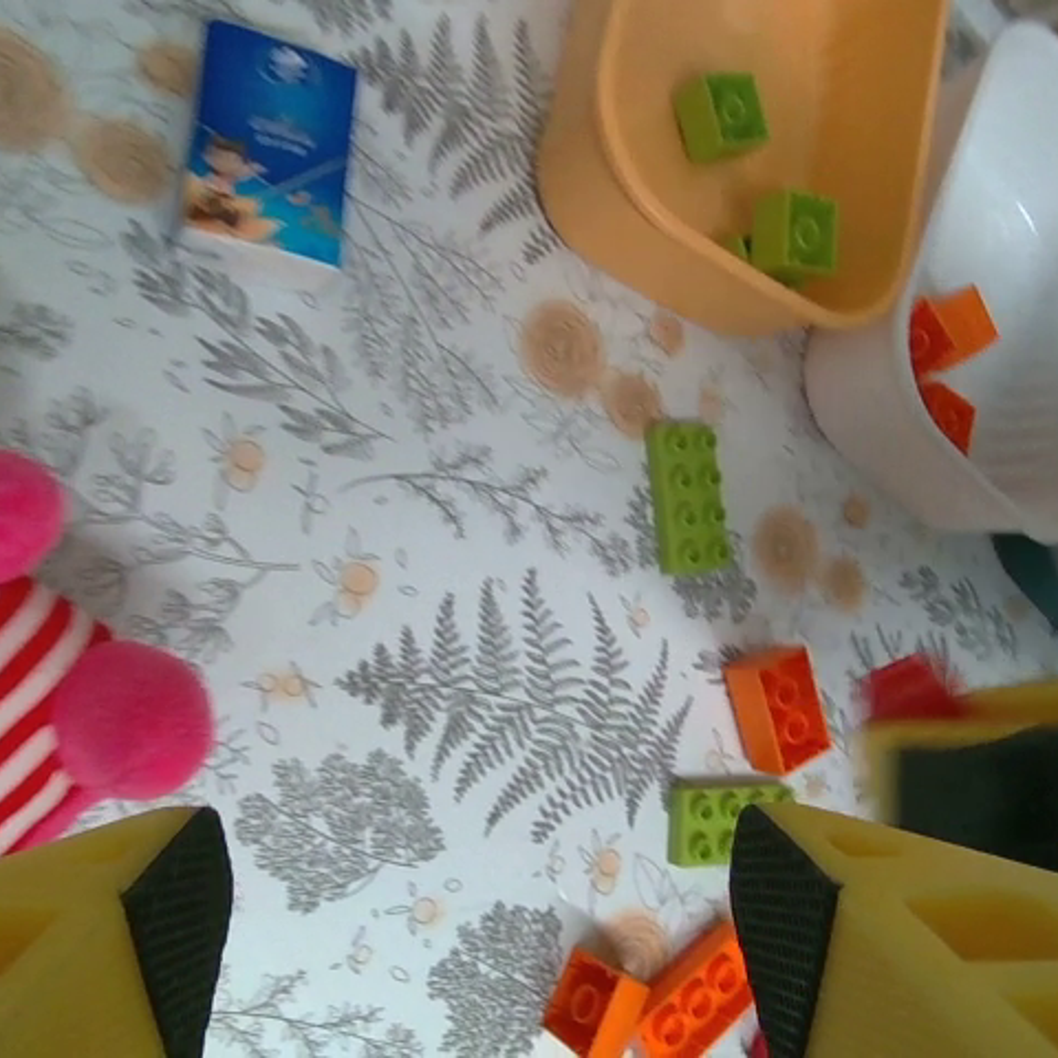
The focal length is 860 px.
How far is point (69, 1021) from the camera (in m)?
0.060
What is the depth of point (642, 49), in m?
0.381
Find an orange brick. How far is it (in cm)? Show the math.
Location: (772, 688)
Edge pixels: (762, 654), (795, 768)
Apparent span = √((795 - 762)² + (768 - 654)²) = 119 px
Real span ≈ 5.3 cm
Depth = focal length · real span / apparent span = 860 · 5.3 / 119 = 38.3 cm
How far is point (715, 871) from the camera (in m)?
0.368
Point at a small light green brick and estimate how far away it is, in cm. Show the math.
Location: (717, 109)
Edge pixels: (679, 125), (758, 106)
Apparent span = √((758 - 679)² + (125 - 106)²) = 81 px
Real span ≈ 3.8 cm
Depth = focal length · real span / apparent span = 860 · 3.8 / 81 = 40.3 cm
